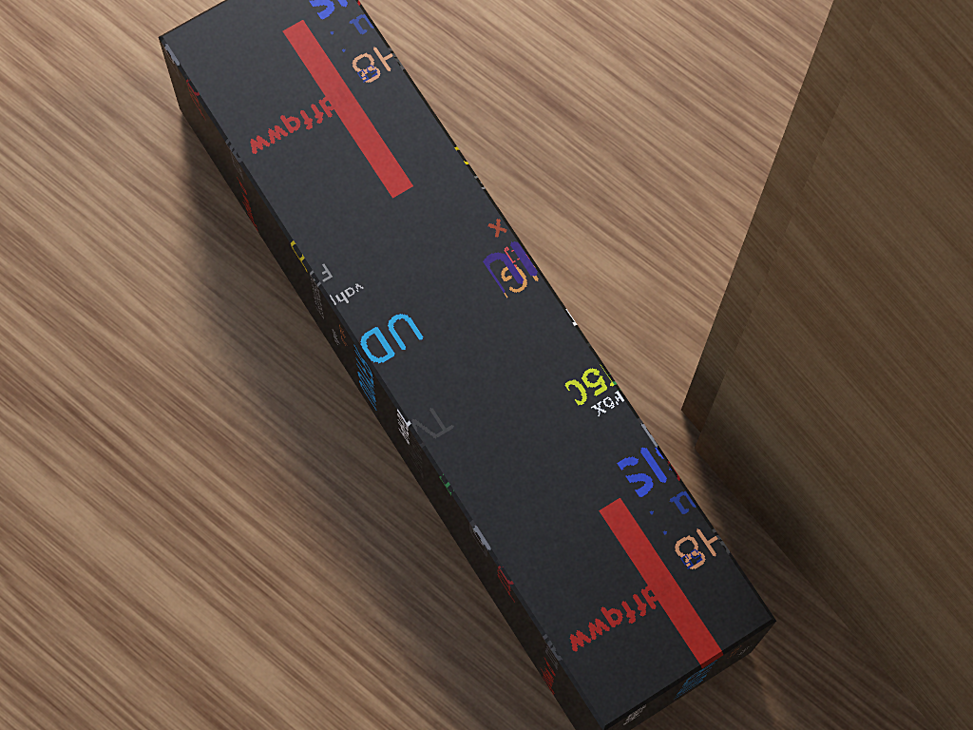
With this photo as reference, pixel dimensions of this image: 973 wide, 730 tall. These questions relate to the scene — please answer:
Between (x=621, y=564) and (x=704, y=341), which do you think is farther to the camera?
(x=704, y=341)

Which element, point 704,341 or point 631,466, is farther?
point 704,341

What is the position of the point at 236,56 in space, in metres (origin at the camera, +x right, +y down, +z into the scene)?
(-0.054, -0.067, 0.471)

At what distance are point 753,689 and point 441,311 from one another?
108 mm

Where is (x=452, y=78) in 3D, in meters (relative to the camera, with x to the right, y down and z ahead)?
(-0.008, -0.068, 0.514)

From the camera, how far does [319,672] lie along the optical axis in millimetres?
473

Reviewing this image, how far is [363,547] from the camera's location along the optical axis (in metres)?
0.48

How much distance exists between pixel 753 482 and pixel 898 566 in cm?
5.4

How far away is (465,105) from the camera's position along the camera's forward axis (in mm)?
512

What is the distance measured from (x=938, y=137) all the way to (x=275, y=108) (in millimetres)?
211

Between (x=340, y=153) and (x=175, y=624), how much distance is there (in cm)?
10.9

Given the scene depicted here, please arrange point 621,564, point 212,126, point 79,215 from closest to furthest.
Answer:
point 621,564
point 212,126
point 79,215

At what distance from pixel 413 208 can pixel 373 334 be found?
0.096 ft

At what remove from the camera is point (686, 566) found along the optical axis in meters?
0.44

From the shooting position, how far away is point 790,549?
0.48 meters

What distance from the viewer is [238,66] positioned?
0.47 metres

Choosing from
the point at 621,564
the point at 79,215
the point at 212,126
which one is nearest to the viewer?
the point at 621,564

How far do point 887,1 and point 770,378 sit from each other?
0.477 ft

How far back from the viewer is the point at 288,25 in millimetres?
473

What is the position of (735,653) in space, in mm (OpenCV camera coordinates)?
(52, 60, 451)

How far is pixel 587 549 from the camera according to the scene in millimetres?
440

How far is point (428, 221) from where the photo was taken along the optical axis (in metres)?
0.46

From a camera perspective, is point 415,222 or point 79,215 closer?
point 415,222
